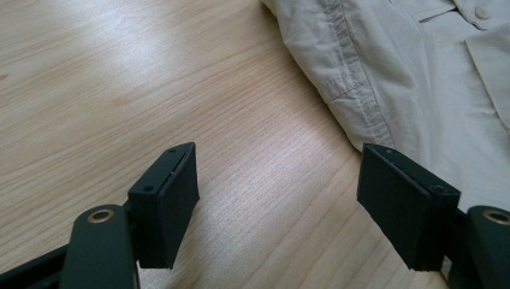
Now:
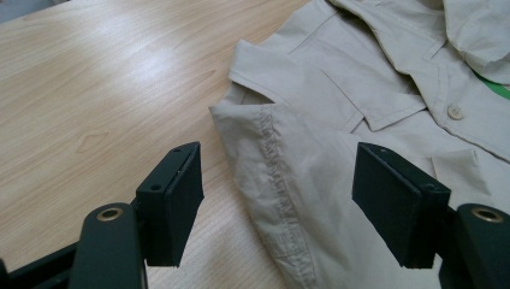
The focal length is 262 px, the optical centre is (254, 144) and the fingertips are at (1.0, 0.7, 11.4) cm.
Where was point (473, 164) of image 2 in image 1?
[509, 33]
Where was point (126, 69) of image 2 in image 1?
out of view
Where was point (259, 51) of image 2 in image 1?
out of view
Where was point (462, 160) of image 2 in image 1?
[498, 32]
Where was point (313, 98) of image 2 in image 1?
out of view
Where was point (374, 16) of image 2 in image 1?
out of view
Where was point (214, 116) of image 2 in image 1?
out of view
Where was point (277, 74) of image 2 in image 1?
out of view
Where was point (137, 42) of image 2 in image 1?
out of view
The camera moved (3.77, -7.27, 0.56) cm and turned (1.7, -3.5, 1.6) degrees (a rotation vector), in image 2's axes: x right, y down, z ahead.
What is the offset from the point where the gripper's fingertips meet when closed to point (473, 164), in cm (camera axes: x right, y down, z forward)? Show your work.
In image 1: (509, 33)
Lens distortion: small
Corrected for the turn = (509, 33) rotated by (-1.7, 3.5, -1.6) degrees = (535, 28)
Parallax in y = 28 − 164 = -136 px
Pixels from centre = 28 − 144 = -116 px
Depth = (focal length × move down − pixels from centre × move ahead) ÷ parallax = (262 × (-7.27) − (-116) × 0.56) ÷ (-136) = (-1904.74 − (-64.96)) ÷ (-136) = -1839.78 ÷ (-136) = 13.5 cm
Right of the camera = (x − centre x) × depth ÷ focal length = (473 − 254) × 13.5 ÷ 262 = 11.3 cm
Down from the camera = (y − centre y) × depth ÷ focal length = (164 − 144) × 13.5 ÷ 262 = 1.0 cm
From the fingertips = (right, down, depth) − fingertips = (11.3, 1.0, 13.5) − (1.0, 0.7, 11.4) = (10.3, 0.3, 2.1) cm
Is that point where the fingertips would close? no
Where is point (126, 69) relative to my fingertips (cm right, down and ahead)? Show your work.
In image 1: out of view, so can't triangulate
Depth ≈ 20.9 cm
Right of the camera = (x − centre x) × depth ÷ focal length = (126 − 254) × 20.9 ÷ 262 = -10.2 cm
Down from the camera = (y − centre y) × depth ÷ focal length = (69 − 144) × 20.9 ÷ 262 = -6.0 cm
From the fingertips = (right, down, depth) − fingertips = (-10.2, -6.0, 20.9) − (1.0, 0.7, 11.4) = (-11.2, -6.7, 9.5) cm
Is that point where the fingertips would close? no
